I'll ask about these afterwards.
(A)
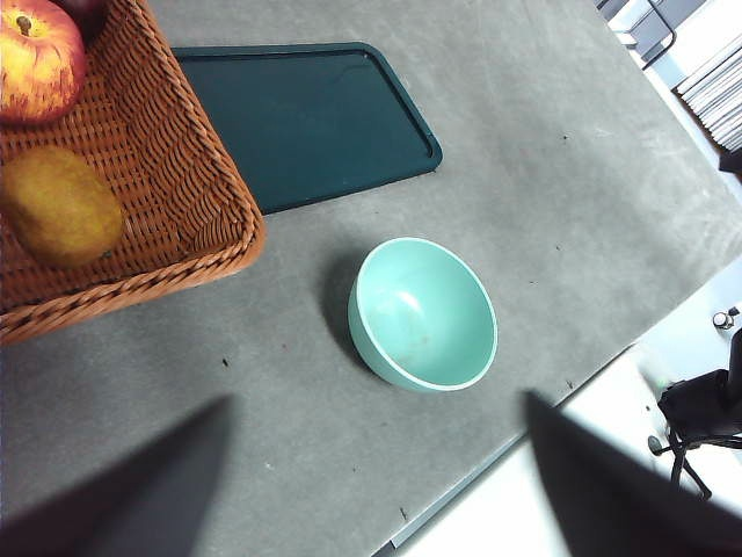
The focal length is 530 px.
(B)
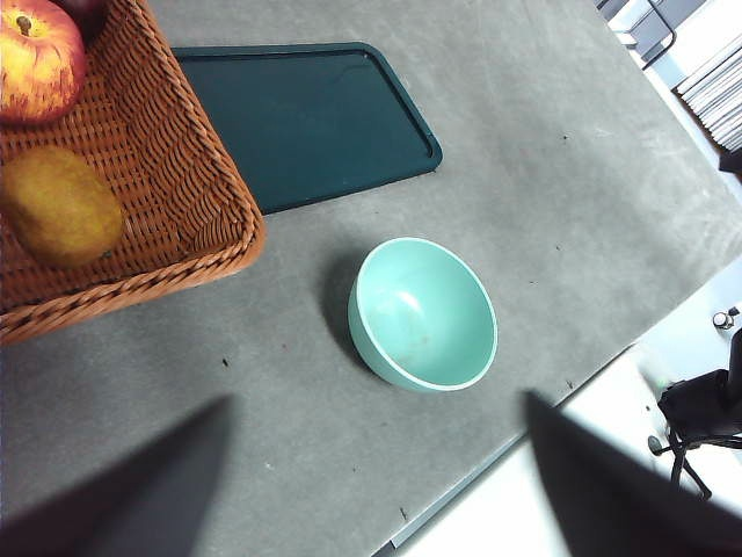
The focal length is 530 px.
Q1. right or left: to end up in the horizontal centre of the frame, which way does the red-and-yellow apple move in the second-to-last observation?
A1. right

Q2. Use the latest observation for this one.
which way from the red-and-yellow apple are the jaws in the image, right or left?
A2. right

